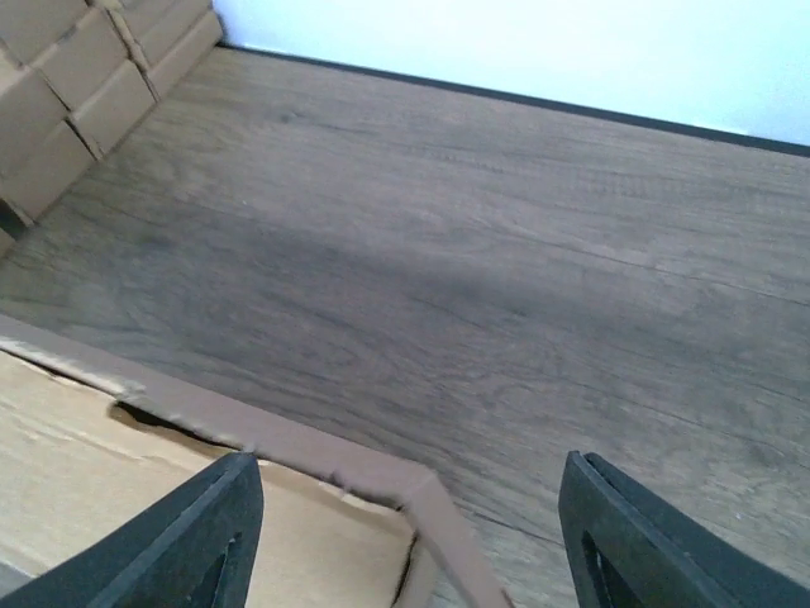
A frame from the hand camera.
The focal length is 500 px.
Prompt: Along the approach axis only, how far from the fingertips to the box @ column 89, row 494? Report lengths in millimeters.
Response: 52

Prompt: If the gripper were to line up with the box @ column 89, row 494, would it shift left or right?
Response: left

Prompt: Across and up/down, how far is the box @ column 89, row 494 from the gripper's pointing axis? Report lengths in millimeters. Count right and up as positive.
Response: (-111, -60)

